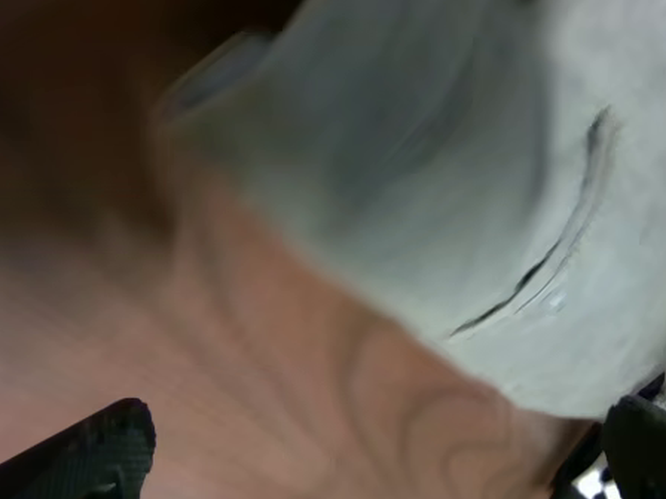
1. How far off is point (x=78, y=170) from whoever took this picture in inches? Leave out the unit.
4.3
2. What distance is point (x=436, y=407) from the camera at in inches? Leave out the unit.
11.0
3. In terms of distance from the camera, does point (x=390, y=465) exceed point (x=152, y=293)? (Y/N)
Y.
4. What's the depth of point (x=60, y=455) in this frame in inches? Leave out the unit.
2.9
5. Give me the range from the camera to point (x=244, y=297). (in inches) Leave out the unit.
6.0
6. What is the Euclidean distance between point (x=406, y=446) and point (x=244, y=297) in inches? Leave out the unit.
7.1
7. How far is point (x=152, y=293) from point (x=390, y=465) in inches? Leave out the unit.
8.2
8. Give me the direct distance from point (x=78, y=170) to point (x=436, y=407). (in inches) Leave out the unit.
9.2
